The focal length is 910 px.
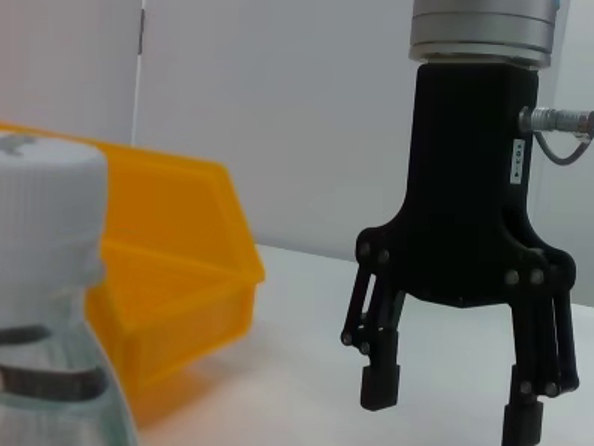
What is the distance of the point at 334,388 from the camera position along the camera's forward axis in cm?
54.0

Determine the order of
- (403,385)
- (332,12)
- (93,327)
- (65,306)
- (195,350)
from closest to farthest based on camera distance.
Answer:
(65,306), (93,327), (195,350), (403,385), (332,12)

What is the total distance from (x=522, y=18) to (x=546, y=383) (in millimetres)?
144

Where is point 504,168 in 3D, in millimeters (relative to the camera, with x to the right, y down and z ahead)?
(81, -21, 352)

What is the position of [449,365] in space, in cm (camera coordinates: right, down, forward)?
(10.0, 9.4, 59.9)

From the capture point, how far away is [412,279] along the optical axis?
1.252ft

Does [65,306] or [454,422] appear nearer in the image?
[65,306]

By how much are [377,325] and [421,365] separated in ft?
0.662

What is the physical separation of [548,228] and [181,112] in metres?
1.800

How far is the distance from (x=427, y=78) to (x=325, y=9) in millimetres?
501

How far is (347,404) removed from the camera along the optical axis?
517 millimetres

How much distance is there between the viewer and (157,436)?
45.4cm

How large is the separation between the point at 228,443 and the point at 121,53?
1.695 ft

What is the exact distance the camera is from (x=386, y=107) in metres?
0.837

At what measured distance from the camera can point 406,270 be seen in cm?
38.3

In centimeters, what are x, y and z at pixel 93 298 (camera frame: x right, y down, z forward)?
(-9.2, 3.4, 41.8)

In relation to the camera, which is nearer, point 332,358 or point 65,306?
point 65,306

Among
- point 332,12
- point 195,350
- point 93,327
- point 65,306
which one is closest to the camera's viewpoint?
point 65,306

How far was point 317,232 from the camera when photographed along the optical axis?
0.875 metres

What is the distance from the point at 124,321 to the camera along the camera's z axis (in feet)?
1.370

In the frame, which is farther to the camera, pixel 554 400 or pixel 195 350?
pixel 554 400

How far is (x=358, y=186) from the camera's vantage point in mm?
856

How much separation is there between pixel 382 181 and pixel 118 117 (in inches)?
10.36
